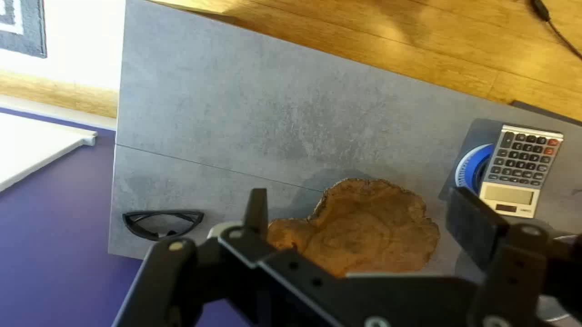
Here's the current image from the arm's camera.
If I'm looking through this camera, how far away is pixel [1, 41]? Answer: roughly 1.29 m
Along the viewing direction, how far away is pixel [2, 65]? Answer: roughly 1.47 m
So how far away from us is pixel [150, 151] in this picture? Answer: roughly 0.55 m
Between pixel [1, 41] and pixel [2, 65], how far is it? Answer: roughly 0.24 m
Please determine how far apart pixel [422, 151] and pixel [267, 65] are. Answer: roughly 0.30 m
